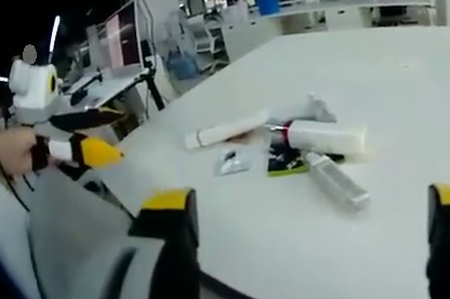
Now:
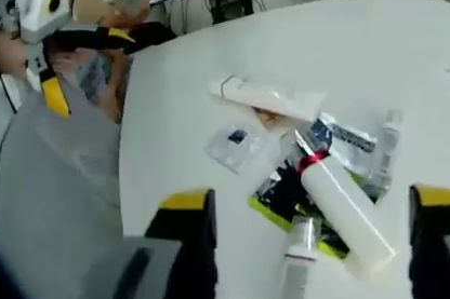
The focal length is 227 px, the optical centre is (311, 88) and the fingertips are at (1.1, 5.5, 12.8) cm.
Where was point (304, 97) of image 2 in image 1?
[257, 114]
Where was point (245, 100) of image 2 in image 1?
[219, 138]
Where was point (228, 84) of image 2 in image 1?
[202, 132]
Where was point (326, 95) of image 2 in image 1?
[266, 112]
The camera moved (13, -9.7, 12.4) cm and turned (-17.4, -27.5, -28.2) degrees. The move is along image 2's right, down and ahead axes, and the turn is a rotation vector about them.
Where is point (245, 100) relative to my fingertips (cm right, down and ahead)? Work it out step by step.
Match in image 1: (219, 138)
Lens distortion: too large to triangulate
Estimated depth ≈ 32.1 cm
Right of the camera ≈ -9.7 cm
Down from the camera ≈ 1.8 cm
Offset = (right, down, depth) - fingertips = (-9.7, 1.8, 32.1) - (1.1, 5.5, 12.8) = (-10.8, -3.7, 19.3) cm
Would closing now pinch that exact spot? no
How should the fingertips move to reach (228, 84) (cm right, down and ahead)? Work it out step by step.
Match in image 1: (202, 132)
Lens distortion: too large to triangulate
Estimated depth ≈ 32.7 cm
Right of the camera ≈ -12.5 cm
Down from the camera ≈ -0.5 cm
Offset = (right, down, depth) - fingertips = (-12.5, -0.5, 32.7) - (1.1, 5.5, 12.8) = (-13.6, -6.0, 19.9) cm
Would closing now pinch that exact spot? no
